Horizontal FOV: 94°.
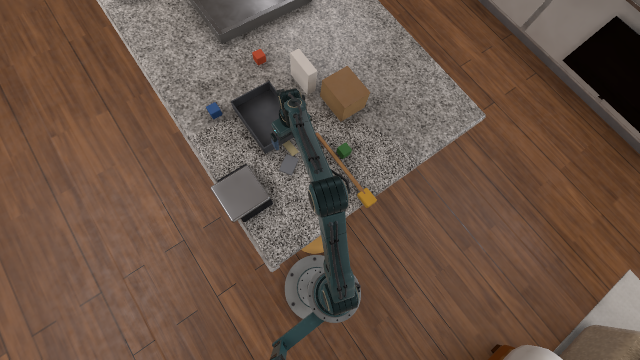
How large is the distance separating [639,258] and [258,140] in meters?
2.713

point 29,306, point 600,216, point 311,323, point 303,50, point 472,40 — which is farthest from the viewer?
point 472,40

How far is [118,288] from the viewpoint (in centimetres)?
176.6

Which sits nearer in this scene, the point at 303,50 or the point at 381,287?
the point at 303,50

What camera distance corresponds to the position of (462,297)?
190.4cm

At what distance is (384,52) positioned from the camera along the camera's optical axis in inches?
51.12

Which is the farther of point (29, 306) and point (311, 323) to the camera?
point (29, 306)

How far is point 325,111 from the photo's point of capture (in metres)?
1.184

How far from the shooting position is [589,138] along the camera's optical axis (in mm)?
2360

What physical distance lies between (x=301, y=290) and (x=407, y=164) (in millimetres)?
1017

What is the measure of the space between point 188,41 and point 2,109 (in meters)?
1.822

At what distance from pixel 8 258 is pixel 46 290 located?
31.2 centimetres

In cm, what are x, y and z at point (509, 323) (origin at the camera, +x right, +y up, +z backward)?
(118.1, -89.4, -187.7)

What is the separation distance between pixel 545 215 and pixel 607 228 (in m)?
0.453

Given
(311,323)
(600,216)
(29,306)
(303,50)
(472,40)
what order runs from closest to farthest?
(311,323) → (303,50) → (29,306) → (600,216) → (472,40)

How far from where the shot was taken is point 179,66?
119.6 cm

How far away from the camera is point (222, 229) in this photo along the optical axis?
191.9 centimetres

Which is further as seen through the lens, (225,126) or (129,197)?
(129,197)

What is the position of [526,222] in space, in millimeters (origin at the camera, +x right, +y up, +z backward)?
(1438, -296, -2097)

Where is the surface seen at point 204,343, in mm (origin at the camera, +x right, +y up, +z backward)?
(-656, -929, -1712)

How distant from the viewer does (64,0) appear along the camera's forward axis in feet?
7.803

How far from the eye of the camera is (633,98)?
2115mm

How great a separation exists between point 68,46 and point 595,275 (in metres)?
4.074
